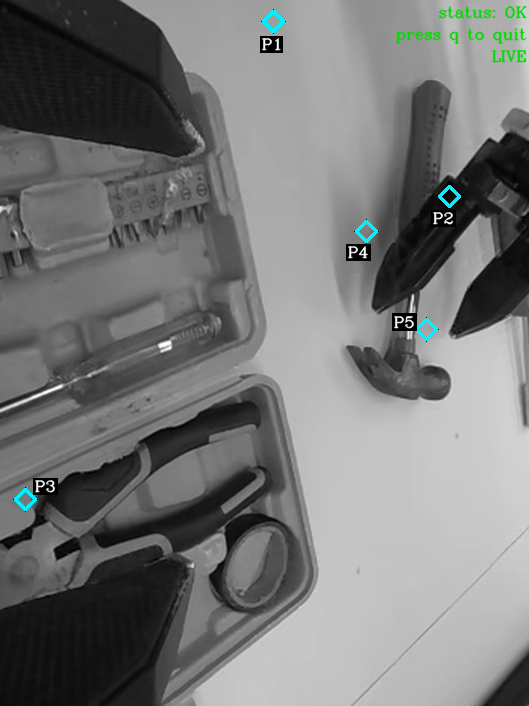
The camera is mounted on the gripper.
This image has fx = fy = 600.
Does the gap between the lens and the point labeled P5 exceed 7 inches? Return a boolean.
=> true
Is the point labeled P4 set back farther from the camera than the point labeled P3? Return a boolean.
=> true
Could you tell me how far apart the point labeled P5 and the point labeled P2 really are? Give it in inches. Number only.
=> 3.7
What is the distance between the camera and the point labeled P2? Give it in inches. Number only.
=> 11.8
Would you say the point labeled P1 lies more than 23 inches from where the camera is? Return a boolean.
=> false
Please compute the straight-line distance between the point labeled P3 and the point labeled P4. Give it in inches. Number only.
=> 8.7
